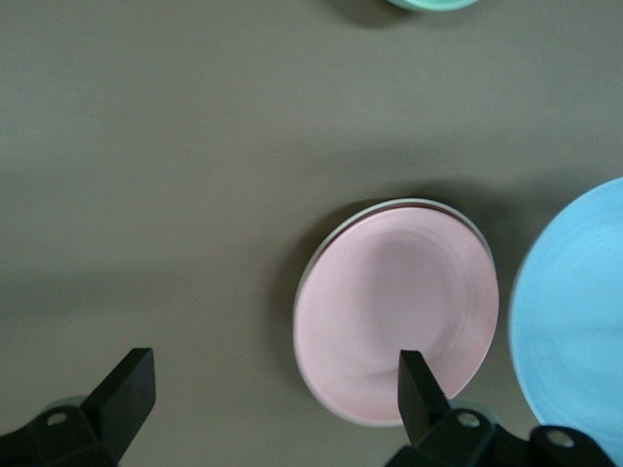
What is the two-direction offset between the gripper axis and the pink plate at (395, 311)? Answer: Go 94 mm right and 40 mm down.
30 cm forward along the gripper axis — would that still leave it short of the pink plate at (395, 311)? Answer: No.
